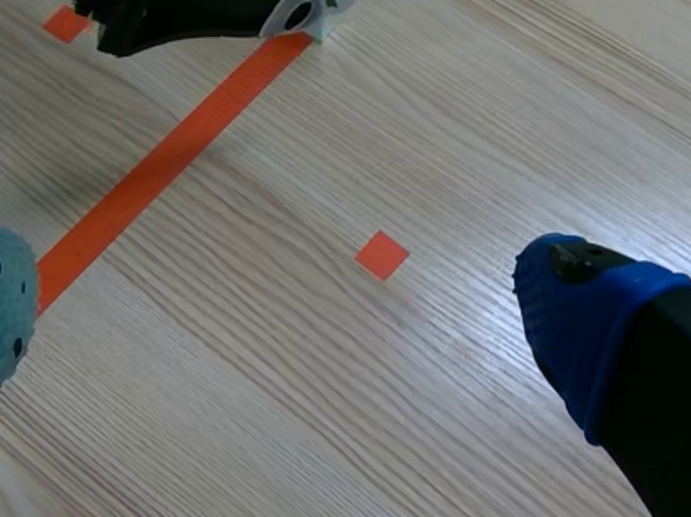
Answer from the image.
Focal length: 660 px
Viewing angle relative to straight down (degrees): 20 deg
